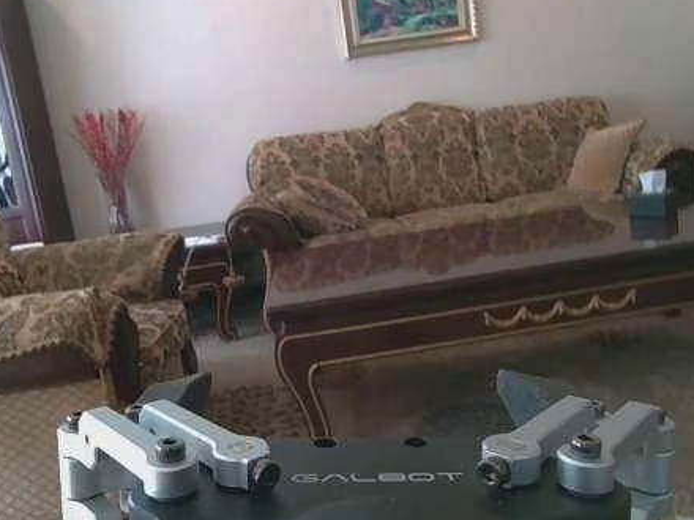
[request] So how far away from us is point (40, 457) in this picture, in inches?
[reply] approximately 61.4in
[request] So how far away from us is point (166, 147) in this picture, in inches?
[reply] approximately 145.8in
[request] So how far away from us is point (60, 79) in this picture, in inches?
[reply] approximately 140.6in
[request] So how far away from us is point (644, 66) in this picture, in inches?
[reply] approximately 151.1in
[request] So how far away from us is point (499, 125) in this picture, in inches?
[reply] approximately 139.6in
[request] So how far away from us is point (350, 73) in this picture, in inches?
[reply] approximately 146.3in
